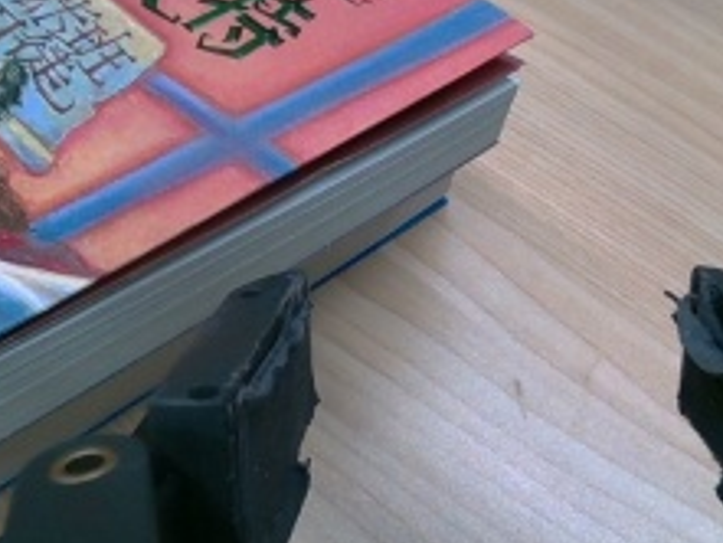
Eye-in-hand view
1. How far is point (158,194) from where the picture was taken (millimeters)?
109 mm.
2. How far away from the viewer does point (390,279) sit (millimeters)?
176 mm.
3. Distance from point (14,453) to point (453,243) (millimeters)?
107 mm.
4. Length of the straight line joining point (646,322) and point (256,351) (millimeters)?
129 mm.
